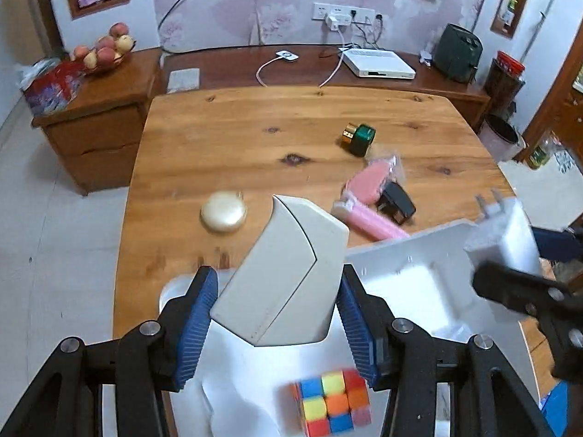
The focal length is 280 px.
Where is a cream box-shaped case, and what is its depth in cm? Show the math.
Position in the image: (282, 279)
Opposite edges: (247, 254), (334, 303)
Size in the image = √((334 - 247)² + (303 - 254)²) = 100 px
Physical size ≈ 3.8 cm
Distance from the camera = focal length × physical size / size in the image = 280 × 3.8 / 100 = 10.6 cm
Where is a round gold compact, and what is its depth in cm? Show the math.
Position in the image: (223, 212)
Opposite edges: (200, 212), (246, 212)
Size in the image = 246 - 200 = 46 px
Physical size ≈ 5.4 cm
Distance from the camera = focal length × physical size / size in the image = 280 × 5.4 / 46 = 32.9 cm
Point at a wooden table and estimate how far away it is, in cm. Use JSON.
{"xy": [273, 122], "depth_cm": 45.0}
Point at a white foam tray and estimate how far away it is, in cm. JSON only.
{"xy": [425, 260], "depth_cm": 30.3}
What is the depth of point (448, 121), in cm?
50.6
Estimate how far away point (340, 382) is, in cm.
18.9
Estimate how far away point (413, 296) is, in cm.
28.7
